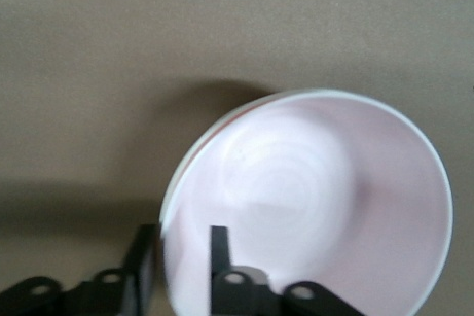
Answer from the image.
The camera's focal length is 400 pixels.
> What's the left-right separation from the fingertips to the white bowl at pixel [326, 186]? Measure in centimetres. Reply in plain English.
Looks like 7 cm to the right.
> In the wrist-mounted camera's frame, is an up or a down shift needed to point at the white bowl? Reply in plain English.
Move the hand up.
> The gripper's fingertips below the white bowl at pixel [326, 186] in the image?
Yes.
